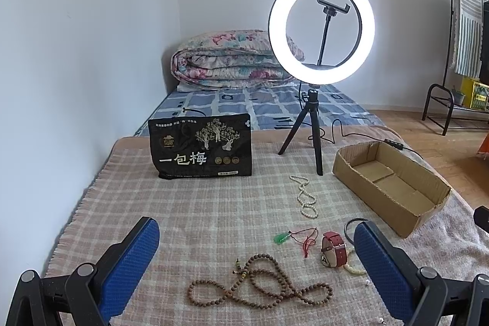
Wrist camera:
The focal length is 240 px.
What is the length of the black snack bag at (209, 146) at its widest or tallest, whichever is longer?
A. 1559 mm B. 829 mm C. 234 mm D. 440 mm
C.
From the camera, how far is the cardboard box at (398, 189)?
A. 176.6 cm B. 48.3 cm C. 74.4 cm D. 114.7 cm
B.
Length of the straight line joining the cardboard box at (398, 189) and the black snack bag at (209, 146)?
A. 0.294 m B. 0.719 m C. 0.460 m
C.
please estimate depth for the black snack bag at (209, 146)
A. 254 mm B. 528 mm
B.
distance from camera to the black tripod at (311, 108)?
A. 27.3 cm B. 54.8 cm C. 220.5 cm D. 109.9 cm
B.
